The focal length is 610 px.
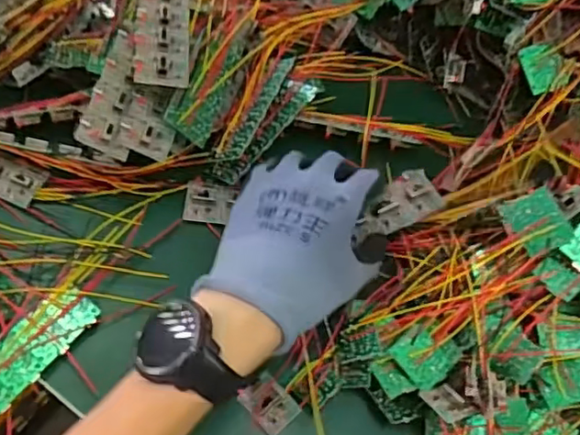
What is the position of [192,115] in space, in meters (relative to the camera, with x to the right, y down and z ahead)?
(-0.069, -0.070, 0.433)

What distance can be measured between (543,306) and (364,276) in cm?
10.5

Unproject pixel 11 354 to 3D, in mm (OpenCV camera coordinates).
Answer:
(-177, 87, 365)

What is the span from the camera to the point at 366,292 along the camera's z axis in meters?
0.423

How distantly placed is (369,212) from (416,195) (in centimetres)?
3.5

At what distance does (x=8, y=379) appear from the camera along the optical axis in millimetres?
359

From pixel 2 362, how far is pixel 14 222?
0.112 metres

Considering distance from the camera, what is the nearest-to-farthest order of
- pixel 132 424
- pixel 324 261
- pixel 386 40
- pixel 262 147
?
pixel 132 424 < pixel 324 261 < pixel 262 147 < pixel 386 40

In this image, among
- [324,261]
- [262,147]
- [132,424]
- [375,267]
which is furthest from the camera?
[262,147]

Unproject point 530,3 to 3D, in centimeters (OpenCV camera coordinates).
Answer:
(16.2, -14.4, 46.5)

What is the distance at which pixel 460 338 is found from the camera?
0.392 m

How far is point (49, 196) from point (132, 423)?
20.6cm

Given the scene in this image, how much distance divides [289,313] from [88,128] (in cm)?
18.5

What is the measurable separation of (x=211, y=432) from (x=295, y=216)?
146 mm

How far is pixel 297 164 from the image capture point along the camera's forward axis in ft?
1.381

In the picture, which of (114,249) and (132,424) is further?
(114,249)

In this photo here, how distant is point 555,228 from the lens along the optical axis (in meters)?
0.375

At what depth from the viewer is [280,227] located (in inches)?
14.61

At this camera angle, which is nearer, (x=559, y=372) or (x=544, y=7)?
(x=559, y=372)

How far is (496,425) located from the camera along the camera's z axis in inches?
14.39

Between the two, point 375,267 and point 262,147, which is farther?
point 262,147

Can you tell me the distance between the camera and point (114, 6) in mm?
529

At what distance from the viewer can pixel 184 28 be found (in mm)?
454
